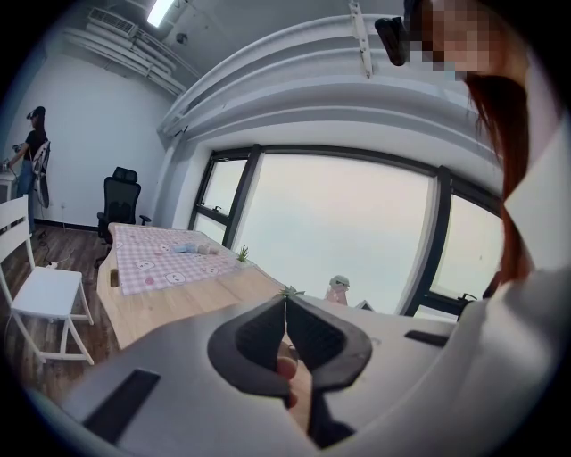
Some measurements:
Question: Between the point at [307, 261] and the point at [184, 209], what's closest to the camera?
Answer: the point at [307, 261]

Question: whats closer to the camera the point at [307, 213] or the point at [162, 178]
Answer: the point at [307, 213]

Question: How long would a straight line from the point at [169, 185] to the point at [307, 261] be?
Answer: 2.5 m

